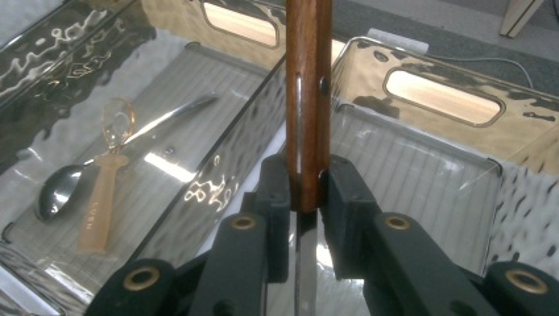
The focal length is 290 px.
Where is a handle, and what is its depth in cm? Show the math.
Pixel: (94, 233)
Opposite edges: (92, 251), (112, 155)
Size in pixels = sqrt((112 - 92)^2 + (251 - 155)^2) = 98 px
Real size: about 7.6 cm
Distance = focal length * real size / size in pixels = 290 * 7.6 / 98 = 22.5 cm
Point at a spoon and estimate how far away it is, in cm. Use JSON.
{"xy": [61, 183], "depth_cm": 23.7}
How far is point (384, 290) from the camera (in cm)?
6.2
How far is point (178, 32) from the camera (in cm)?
30.6
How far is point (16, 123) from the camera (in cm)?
20.6
